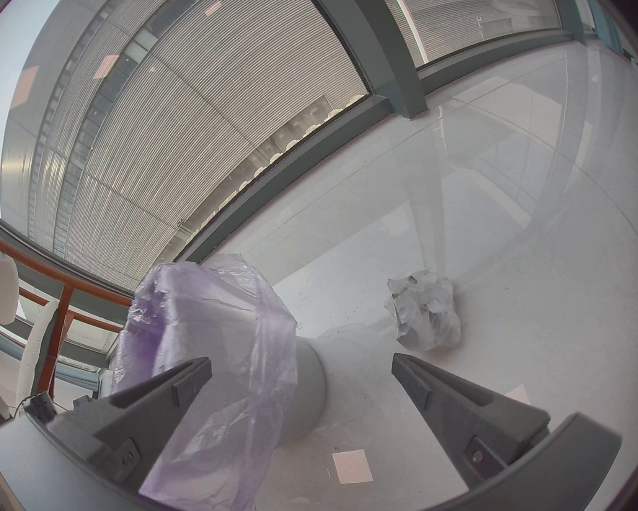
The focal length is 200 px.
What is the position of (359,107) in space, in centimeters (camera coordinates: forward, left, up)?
(47.2, -11.7, 40.7)

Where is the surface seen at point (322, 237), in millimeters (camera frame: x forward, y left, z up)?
(396, -7, 36)

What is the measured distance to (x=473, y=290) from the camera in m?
0.217

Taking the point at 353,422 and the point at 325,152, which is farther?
the point at 325,152

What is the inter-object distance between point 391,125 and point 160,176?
680 mm

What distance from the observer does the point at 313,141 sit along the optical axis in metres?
0.508

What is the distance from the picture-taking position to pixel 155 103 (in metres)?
0.333

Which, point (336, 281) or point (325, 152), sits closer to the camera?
point (336, 281)

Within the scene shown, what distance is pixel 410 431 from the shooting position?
0.179 meters

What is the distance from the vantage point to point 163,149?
1.426 ft

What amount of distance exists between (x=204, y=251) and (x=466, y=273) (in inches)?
28.64

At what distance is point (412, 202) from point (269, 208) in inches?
15.27

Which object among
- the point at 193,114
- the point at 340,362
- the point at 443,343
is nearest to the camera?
the point at 443,343

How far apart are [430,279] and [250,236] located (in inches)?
18.51

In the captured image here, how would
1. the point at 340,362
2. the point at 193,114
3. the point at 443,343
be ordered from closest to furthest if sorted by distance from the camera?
the point at 443,343, the point at 340,362, the point at 193,114

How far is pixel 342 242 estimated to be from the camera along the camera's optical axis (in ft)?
1.192

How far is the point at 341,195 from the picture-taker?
1.373 ft

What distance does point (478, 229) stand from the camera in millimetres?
243

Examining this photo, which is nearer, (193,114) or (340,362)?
(340,362)

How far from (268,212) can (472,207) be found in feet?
1.571

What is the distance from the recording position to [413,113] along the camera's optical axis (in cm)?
40.0

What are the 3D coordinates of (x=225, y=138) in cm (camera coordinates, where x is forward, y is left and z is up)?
(49.1, 26.6, 34.2)

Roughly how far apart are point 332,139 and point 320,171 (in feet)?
0.303
